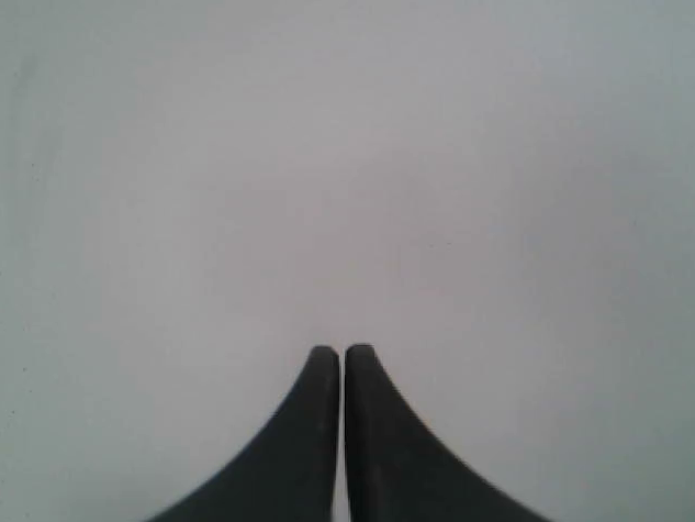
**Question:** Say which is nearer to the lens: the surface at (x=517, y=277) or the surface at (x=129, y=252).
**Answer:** The surface at (x=517, y=277).

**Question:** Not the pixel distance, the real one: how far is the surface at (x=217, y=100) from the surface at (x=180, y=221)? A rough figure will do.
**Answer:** ~11 centimetres.

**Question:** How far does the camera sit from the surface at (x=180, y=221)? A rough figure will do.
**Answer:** ~45 centimetres.

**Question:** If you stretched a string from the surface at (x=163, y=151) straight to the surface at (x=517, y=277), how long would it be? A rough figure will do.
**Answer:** ~31 centimetres.

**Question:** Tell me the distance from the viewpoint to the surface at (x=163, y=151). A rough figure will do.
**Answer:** ~46 centimetres.

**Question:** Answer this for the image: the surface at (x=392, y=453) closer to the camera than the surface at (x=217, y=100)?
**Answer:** Yes.

